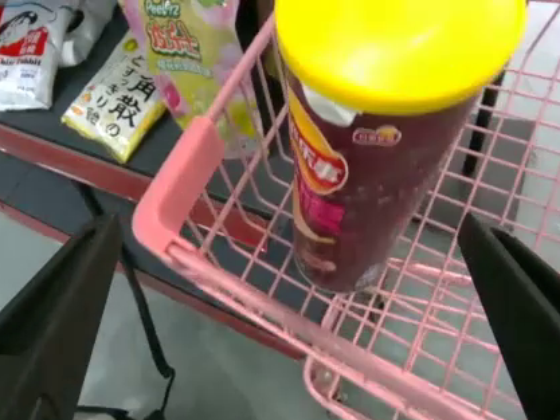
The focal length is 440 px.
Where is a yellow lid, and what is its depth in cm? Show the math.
Location: (395, 55)
Endpoints: (284, 57), (508, 57)
Size in pixels = 508 − 284 = 224 px
Physical size ≈ 5.8 cm
Depth = focal length × physical size / size in pixels = 440 × 5.8 / 224 = 11.4 cm
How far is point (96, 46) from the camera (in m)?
0.65
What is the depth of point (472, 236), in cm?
11.8
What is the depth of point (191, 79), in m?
0.43
